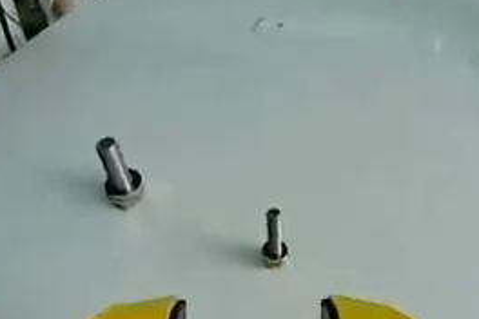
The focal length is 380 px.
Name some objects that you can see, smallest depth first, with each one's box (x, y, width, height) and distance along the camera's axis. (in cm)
1. metal bolt: [265, 208, 18, 51], 25.6 cm
2. metal bolt: [96, 136, 38, 58], 32.1 cm

